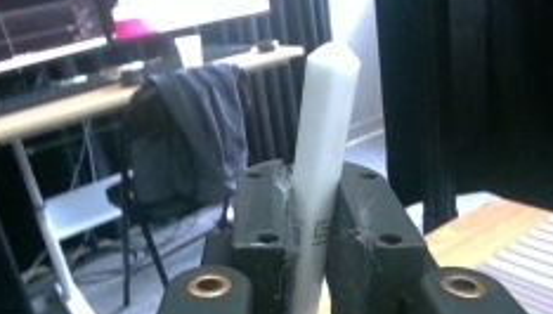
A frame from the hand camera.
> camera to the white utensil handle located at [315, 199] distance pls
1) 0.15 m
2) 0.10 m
2) 0.10 m
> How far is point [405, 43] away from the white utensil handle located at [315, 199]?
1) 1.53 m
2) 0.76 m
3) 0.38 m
1) 1.53 m
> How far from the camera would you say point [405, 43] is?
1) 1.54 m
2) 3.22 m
1) 1.54 m
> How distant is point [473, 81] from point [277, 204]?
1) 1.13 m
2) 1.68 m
2) 1.68 m
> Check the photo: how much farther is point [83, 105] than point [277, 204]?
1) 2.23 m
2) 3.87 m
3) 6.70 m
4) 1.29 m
4) 1.29 m
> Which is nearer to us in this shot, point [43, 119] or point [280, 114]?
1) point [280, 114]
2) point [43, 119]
2) point [43, 119]
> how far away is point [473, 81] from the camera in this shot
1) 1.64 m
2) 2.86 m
1) 1.64 m
